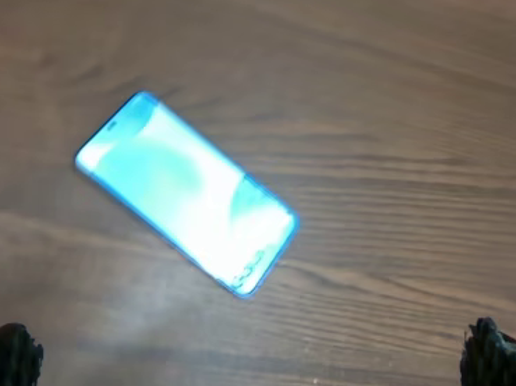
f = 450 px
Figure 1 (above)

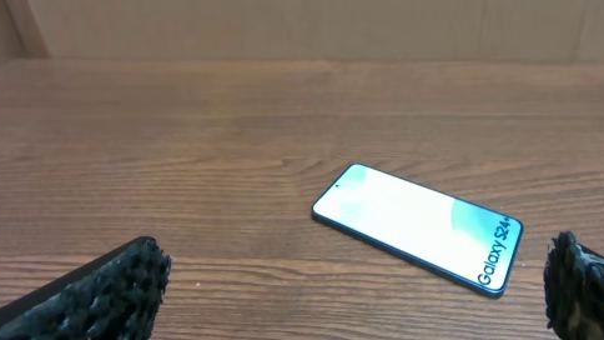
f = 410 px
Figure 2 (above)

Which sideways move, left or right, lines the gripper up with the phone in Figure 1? left
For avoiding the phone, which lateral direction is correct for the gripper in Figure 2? left
